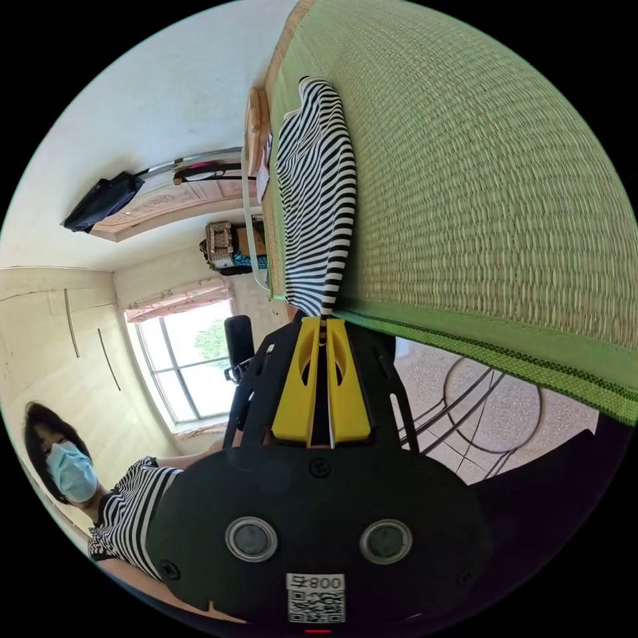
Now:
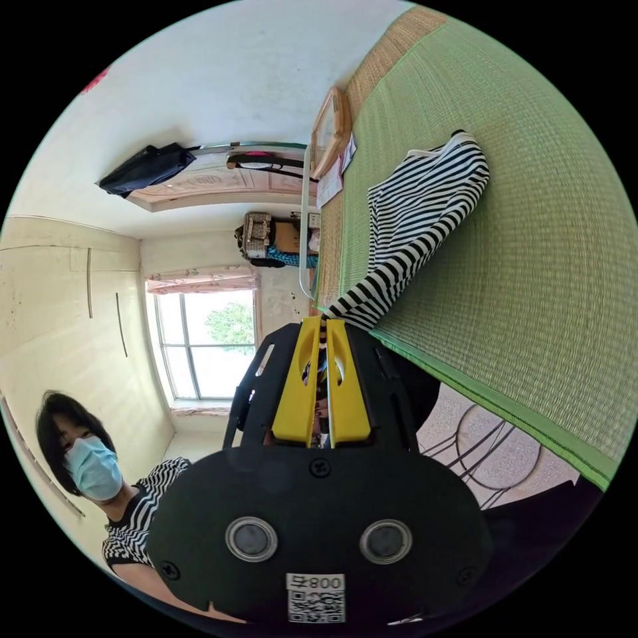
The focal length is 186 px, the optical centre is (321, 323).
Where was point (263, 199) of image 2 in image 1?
[219, 208]
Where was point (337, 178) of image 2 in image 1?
[264, 169]
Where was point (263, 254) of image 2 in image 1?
[230, 262]
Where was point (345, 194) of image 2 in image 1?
[271, 181]
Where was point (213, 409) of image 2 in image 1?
[214, 426]
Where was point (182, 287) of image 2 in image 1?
[160, 310]
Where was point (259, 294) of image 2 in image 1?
[235, 303]
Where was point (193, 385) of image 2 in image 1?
[190, 406]
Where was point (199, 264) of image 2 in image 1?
[172, 285]
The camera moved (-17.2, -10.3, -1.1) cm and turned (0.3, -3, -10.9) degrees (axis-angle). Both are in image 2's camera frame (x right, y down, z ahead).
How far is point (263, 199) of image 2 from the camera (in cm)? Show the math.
Match in image 1: (219, 208)
Lens distortion: too large to triangulate
Depth by eye: about 197.4 cm
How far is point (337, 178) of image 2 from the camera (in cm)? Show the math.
Match in image 1: (264, 169)
Lens distortion: too large to triangulate
Depth by eye: about 73.1 cm
